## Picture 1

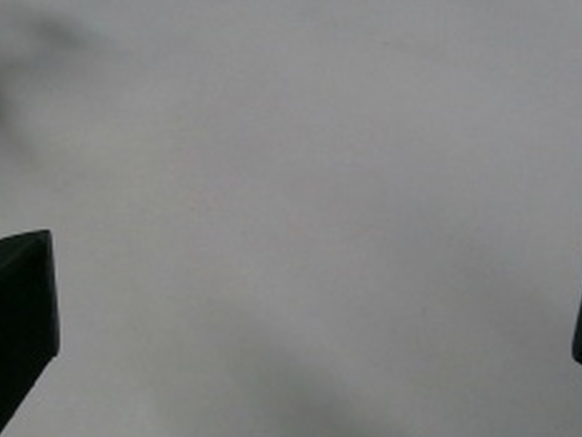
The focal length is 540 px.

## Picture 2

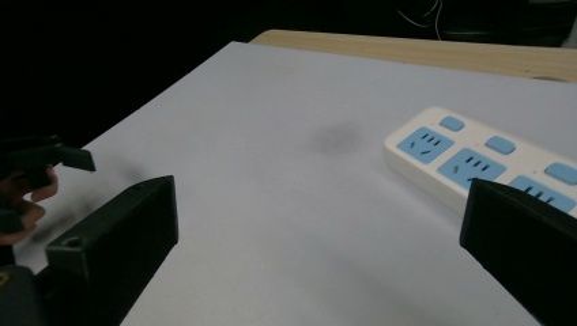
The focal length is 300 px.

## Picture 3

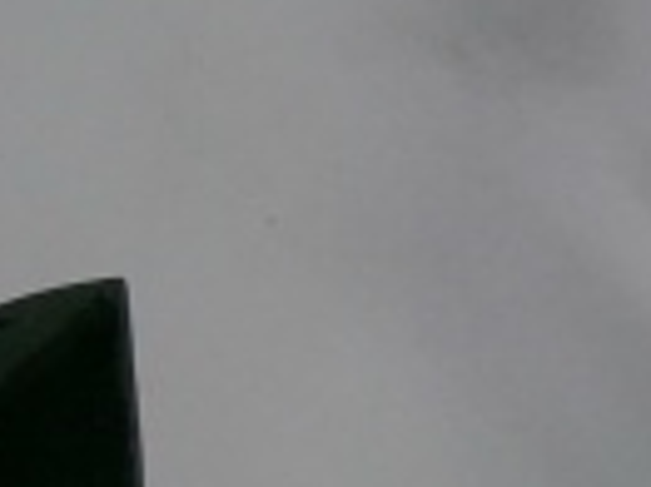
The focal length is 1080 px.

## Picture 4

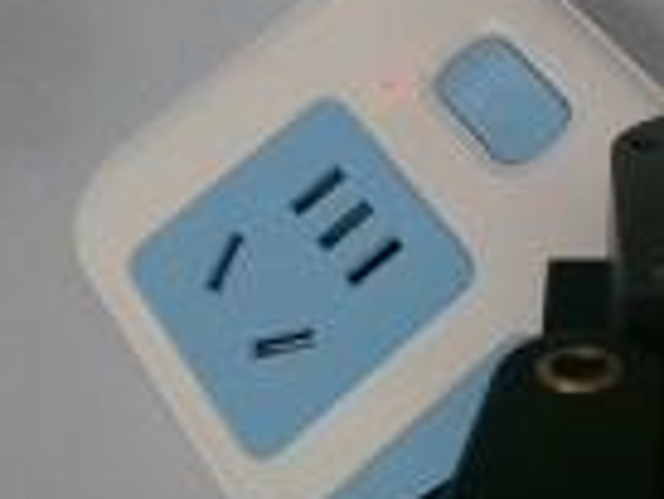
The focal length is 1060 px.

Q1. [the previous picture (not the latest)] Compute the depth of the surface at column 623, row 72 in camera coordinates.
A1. 261 millimetres

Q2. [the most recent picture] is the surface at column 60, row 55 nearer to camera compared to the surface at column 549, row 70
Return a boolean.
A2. false

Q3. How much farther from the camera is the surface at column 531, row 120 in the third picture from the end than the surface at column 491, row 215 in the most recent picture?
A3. 140 millimetres

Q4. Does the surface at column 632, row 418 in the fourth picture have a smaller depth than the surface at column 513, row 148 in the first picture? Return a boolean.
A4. true

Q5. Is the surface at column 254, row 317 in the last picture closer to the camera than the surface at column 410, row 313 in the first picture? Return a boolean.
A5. true

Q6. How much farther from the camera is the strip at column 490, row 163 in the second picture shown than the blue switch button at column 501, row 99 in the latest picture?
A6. 86 millimetres

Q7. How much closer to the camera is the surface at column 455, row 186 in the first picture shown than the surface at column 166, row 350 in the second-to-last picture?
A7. 67 millimetres

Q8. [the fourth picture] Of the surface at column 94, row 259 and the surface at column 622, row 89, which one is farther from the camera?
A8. the surface at column 94, row 259

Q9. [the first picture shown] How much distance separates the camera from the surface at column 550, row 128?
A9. 207 millimetres

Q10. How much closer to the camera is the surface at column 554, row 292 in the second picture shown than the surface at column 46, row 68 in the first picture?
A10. 270 millimetres

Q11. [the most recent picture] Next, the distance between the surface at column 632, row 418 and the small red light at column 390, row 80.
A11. 80 millimetres

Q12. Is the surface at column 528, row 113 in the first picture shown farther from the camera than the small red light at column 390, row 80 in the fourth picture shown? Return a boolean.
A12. true

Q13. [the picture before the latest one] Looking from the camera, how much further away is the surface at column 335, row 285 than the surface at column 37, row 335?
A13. 176 millimetres

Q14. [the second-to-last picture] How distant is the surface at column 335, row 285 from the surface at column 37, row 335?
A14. 178 millimetres

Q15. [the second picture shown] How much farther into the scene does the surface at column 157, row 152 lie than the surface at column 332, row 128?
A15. 88 millimetres

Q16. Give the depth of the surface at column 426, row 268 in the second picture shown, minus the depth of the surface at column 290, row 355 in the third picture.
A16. -48 millimetres

